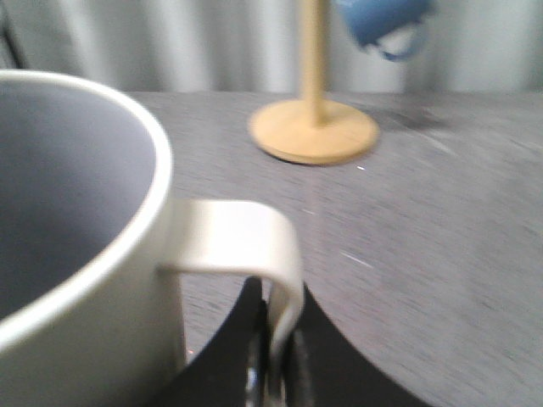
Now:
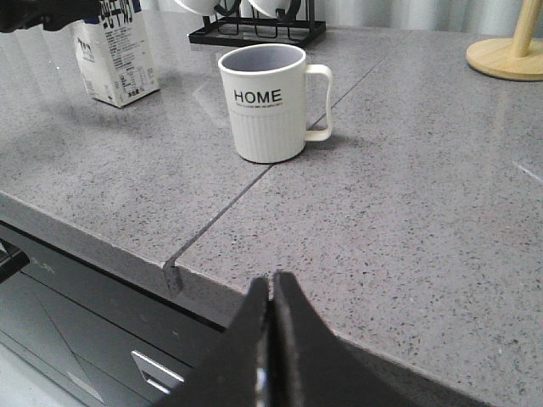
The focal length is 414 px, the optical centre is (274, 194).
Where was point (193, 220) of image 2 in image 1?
out of view
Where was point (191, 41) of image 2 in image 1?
out of view
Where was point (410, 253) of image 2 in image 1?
out of view
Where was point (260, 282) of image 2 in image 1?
on the gripper
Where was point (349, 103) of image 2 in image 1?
hidden
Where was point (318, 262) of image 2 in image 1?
out of view
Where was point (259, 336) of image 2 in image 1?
on the gripper
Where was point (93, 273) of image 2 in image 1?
out of view
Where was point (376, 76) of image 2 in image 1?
hidden
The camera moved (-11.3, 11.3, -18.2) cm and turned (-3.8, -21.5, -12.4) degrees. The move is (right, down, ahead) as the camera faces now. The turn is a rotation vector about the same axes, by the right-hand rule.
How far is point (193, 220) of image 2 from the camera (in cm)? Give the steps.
Match in image 1: out of view, so can't triangulate
Estimated depth ≈ 34.4 cm
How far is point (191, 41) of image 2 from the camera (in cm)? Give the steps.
Match in image 1: out of view, so can't triangulate
Estimated depth ≈ 80.1 cm
